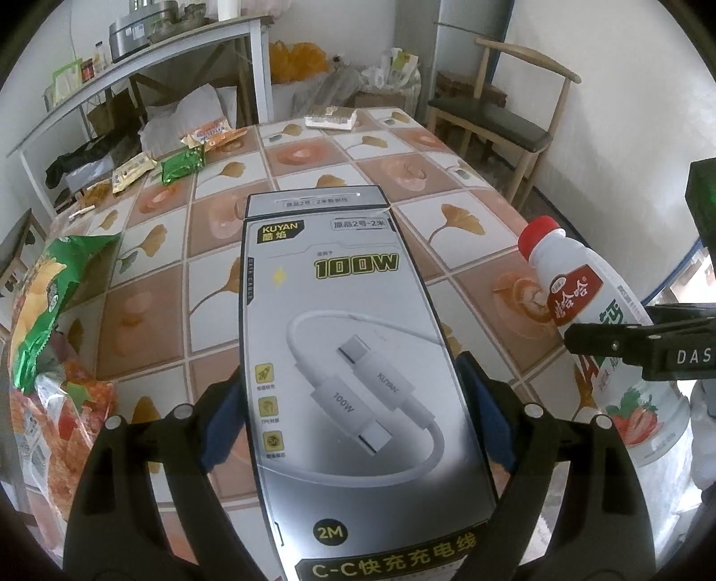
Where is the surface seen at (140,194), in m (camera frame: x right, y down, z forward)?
(-0.312, -0.127, 0.284)

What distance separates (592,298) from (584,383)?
0.252 ft

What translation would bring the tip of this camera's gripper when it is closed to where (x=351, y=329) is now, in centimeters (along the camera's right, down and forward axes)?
(-0.3, -1.8, -3.0)

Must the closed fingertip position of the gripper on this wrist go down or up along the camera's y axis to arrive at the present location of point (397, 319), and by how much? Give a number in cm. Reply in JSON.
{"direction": "up", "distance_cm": 2.1}

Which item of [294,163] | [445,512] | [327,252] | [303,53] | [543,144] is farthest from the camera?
[303,53]

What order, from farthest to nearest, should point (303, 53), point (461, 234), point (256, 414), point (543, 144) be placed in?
point (303, 53), point (543, 144), point (461, 234), point (256, 414)

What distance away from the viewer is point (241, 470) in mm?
116

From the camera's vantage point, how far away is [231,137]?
0.351m

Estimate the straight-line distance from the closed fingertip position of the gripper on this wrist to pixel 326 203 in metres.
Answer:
0.079

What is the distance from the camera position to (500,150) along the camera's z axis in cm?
135.7

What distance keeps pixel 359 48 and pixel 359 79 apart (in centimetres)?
80.6

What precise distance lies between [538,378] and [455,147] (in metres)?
1.357

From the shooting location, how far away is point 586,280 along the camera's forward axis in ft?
0.417

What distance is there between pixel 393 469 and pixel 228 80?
1.745 meters

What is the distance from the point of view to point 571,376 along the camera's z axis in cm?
15.0

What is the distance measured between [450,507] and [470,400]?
0.039 metres

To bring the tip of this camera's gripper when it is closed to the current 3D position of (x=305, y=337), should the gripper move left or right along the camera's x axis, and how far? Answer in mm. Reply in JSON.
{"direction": "left", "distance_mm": 20}

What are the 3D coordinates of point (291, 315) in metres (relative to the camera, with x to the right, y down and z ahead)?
(-0.026, 0.012, 0.102)

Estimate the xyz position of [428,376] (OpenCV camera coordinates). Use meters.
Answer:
(0.024, 0.033, 0.091)

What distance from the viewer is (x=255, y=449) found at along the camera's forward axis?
74 mm

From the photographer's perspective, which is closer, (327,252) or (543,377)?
(327,252)

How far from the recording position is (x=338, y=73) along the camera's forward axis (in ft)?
3.608

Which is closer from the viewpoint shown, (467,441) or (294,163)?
(467,441)

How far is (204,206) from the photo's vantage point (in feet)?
0.846

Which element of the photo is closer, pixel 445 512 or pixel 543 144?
pixel 445 512

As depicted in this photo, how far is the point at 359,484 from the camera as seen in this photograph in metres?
0.068

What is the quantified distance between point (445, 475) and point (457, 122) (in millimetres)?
940
